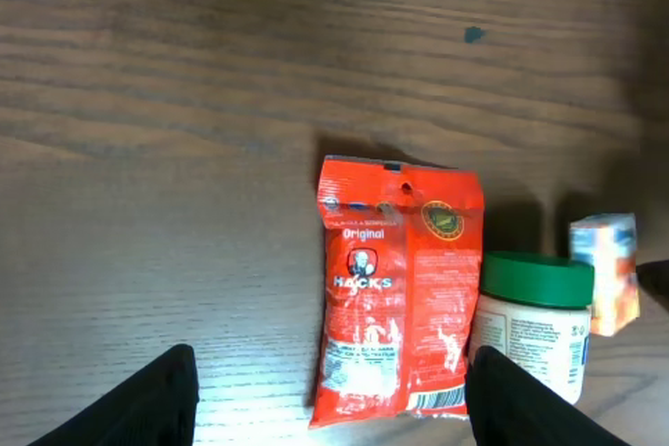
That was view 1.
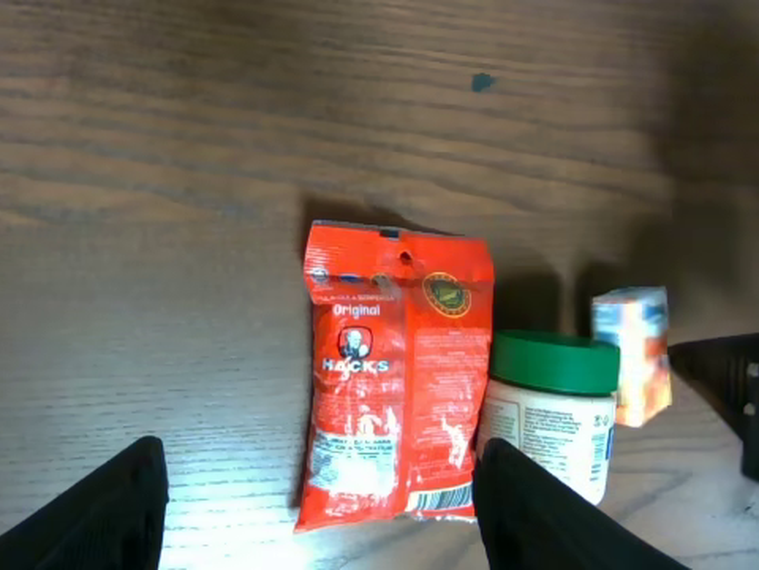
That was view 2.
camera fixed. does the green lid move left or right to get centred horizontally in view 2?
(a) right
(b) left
b
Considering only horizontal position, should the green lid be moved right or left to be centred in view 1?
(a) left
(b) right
a
